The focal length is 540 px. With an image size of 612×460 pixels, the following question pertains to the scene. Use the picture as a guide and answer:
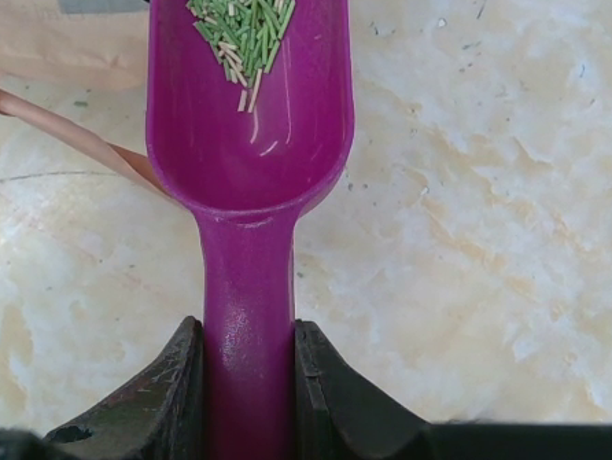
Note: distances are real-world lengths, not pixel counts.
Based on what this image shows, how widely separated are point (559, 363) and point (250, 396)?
0.796 ft

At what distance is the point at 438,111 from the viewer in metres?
0.281

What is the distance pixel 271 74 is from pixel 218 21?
0.91 inches

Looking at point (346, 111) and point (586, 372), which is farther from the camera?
point (586, 372)

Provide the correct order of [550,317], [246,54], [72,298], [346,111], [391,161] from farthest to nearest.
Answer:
[550,317] > [391,161] > [72,298] > [246,54] > [346,111]

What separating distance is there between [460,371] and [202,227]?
20.7cm

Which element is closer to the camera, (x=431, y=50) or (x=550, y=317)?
(x=431, y=50)

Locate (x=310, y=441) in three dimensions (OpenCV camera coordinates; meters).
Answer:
(0.001, 0.039, 0.097)

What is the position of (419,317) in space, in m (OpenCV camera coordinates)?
(0.059, 0.046, 0.285)

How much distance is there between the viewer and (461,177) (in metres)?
0.286

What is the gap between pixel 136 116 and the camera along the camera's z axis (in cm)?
24.9

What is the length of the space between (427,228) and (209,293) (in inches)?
6.95

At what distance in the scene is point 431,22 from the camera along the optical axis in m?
0.278

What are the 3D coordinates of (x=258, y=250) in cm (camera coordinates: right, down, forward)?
(-1.2, 0.5, 13.1)

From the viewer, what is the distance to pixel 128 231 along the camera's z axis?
0.251 m

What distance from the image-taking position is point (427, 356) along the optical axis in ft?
0.943

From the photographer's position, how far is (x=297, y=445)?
12.3 cm

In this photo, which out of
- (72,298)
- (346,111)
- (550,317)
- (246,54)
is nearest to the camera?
(346,111)

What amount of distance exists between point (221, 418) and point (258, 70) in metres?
0.113

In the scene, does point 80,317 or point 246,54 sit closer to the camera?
point 246,54

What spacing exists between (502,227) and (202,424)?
0.223 m

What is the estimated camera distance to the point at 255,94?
18.0cm

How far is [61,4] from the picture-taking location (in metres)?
0.179
